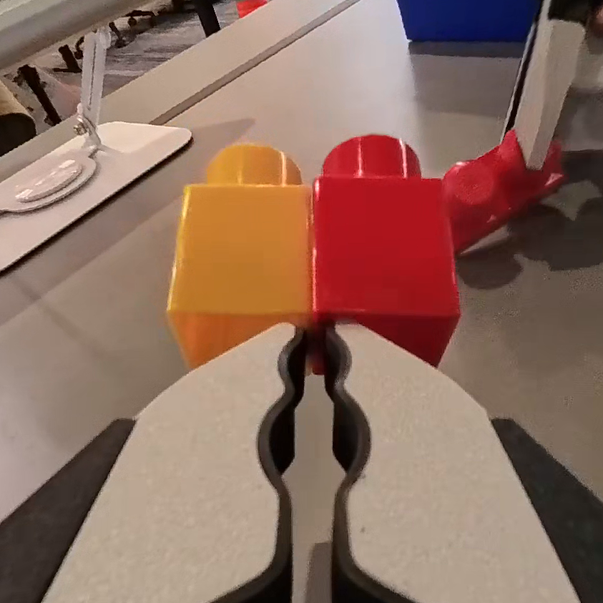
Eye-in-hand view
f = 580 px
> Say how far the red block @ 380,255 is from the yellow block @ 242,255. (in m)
approx 0.031 m
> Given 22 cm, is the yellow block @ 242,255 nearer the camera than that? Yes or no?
yes
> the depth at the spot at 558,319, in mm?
I'd say 237 mm.
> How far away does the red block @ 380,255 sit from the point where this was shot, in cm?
13.0 cm from the camera.
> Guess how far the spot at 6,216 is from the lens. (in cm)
It's roughly 50.4 cm from the lens.
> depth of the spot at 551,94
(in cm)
The spot at 551,94 sits about 24.3 cm away.
